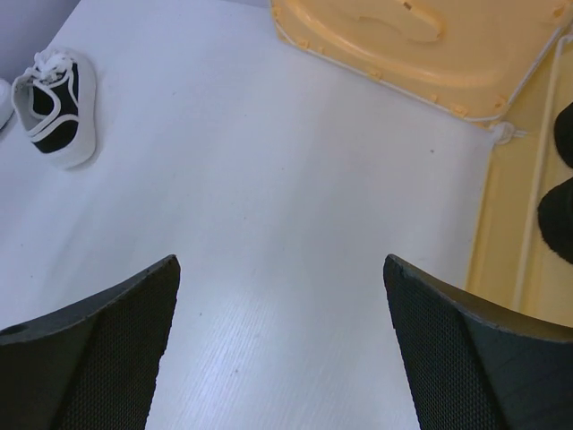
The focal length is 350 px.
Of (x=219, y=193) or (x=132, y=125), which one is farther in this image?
(x=132, y=125)

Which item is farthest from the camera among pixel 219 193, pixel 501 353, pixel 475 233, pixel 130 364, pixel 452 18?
pixel 219 193

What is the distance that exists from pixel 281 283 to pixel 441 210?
215 millimetres

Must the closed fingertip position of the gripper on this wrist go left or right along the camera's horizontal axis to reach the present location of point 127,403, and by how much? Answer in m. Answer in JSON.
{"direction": "left", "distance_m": 0.044}

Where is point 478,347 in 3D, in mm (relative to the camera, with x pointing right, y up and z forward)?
(43, -29, 77)

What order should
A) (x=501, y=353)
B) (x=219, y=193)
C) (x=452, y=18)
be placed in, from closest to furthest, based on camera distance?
(x=501, y=353), (x=452, y=18), (x=219, y=193)

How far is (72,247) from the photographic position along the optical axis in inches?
20.19

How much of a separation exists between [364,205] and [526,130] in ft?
0.690

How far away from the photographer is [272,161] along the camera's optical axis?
19.39 inches

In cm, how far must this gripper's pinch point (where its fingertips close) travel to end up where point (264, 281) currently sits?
29.8

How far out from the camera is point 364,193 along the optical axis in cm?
45.1

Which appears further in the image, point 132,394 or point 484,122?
point 484,122

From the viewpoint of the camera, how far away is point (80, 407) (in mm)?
77

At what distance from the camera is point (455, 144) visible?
1.467 ft

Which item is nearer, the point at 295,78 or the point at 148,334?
the point at 148,334

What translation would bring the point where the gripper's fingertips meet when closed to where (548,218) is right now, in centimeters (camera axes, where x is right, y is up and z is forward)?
(18.3, 1.9, 8.9)

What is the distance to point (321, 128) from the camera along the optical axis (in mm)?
494

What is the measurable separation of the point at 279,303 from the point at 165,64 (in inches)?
17.59

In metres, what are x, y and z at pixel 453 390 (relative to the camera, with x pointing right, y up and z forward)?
(0.043, -0.045, 0.089)

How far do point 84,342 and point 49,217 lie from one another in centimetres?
56.1

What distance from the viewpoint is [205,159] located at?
1.693 ft

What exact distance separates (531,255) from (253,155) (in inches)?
14.02

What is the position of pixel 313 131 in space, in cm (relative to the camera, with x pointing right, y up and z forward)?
(4.1, 12.0, 49.5)

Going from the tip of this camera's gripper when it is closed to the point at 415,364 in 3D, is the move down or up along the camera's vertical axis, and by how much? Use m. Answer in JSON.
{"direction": "down", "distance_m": 0.028}

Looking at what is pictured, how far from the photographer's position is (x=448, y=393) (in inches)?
3.63

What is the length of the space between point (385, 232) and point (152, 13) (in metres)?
0.579

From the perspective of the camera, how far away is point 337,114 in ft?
1.627
